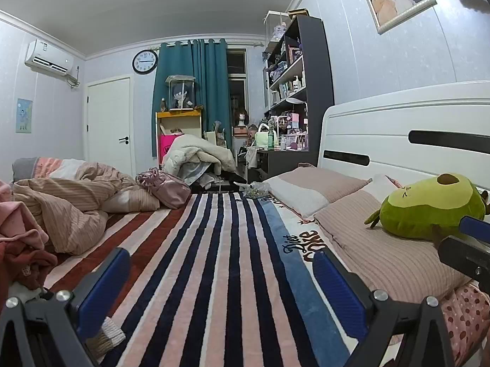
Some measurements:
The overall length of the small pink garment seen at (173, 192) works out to 27.6 cm.
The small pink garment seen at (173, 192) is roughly 15.0 cm across.
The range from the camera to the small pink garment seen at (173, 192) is 114.9 cm.
